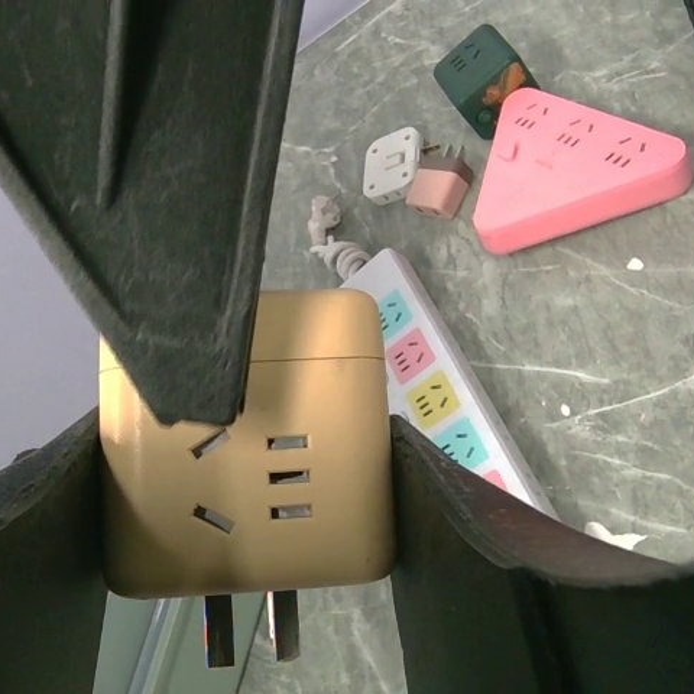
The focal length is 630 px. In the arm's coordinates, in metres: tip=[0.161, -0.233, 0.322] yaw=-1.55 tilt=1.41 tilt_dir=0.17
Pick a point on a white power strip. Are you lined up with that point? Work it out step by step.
White power strip: at (437, 396)
Going straight down, the gripper lands at: (259, 424)
Offset right in the image ≈ -0.099 m (as if seen from straight overhead; perspective puts the point's pixel right of the landing spot)
Offset up in the image ≈ 0.119 m
Image right, in the arm's axes = (cos(yaw), sin(yaw)) = (cos(-1.55), sin(-1.55)) = (0.021, -1.000)
Image up, in the arm's axes = (-sin(yaw), cos(yaw)) = (1.000, 0.021)
Move = offset right * image right + offset up * image up = -0.099 * (0.021, -1.000) + 0.119 * (1.000, 0.021) = (0.117, 0.101) m
New position = tip + move = (0.161, -0.233) + (0.117, 0.101) = (0.278, -0.132) m
Length of the move = sqrt(0.117^2 + 0.101^2) = 0.155 m
Lined up (within 0.02 m)? 0.155 >= 0.02, so no
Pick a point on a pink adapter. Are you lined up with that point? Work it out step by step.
Pink adapter: at (581, 166)
Going straight down, the gripper lands at: (259, 424)
Offset right in the image ≈ 0.031 m
Offset up in the image ≈ 0.247 m
Image right, in the arm's axes = (cos(yaw), sin(yaw)) = (cos(-1.55), sin(-1.55)) = (0.021, -1.000)
Image up, in the arm's axes = (-sin(yaw), cos(yaw)) = (1.000, 0.021)
Move = offset right * image right + offset up * image up = 0.031 * (0.021, -1.000) + 0.247 * (1.000, 0.021) = (0.248, -0.026) m
New position = tip + move = (0.161, -0.233) + (0.248, -0.026) = (0.409, -0.259) m
Length of the move = sqrt(0.248^2 + (-0.026)^2) = 0.249 m
Lined up (within 0.02 m)? 0.249 >= 0.02, so no
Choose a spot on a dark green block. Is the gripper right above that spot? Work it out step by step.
Dark green block: at (479, 73)
Going straight down, the gripper lands at: (259, 424)
Offset right in the image ≈ -0.016 m (as if seen from straight overhead; perspective puts the point's pixel right of the landing spot)
Offset up in the image ≈ 0.355 m
Image right, in the arm's axes = (cos(yaw), sin(yaw)) = (cos(-1.55), sin(-1.55)) = (0.021, -1.000)
Image up, in the arm's axes = (-sin(yaw), cos(yaw)) = (1.000, 0.021)
Move = offset right * image right + offset up * image up = -0.016 * (0.021, -1.000) + 0.355 * (1.000, 0.021) = (0.355, 0.023) m
New position = tip + move = (0.161, -0.233) + (0.355, 0.023) = (0.516, -0.210) m
Length of the move = sqrt(0.355^2 + 0.023^2) = 0.356 m
Lined up (within 0.02 m)? 0.356 >= 0.02, so no
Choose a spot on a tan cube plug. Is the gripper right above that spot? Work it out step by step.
Tan cube plug: at (246, 505)
Going straight down, the gripper lands at: (259, 424)
Offset right in the image ≈ 0.015 m (as if seen from straight overhead; perspective puts the point's pixel left of the landing spot)
Offset up in the image ≈ -0.025 m
Image right, in the arm's axes = (cos(yaw), sin(yaw)) = (cos(-1.55), sin(-1.55)) = (0.021, -1.000)
Image up, in the arm's axes = (-sin(yaw), cos(yaw)) = (1.000, 0.021)
Move = offset right * image right + offset up * image up = 0.015 * (0.021, -1.000) + (-0.025) * (1.000, 0.021) = (-0.025, -0.016) m
New position = tip + move = (0.161, -0.233) + (-0.025, -0.016) = (0.136, -0.249) m
Length of the move = sqrt((-0.025)^2 + (-0.016)^2) = 0.030 m
Lined up (within 0.02 m)? 0.030 >= 0.02, so no
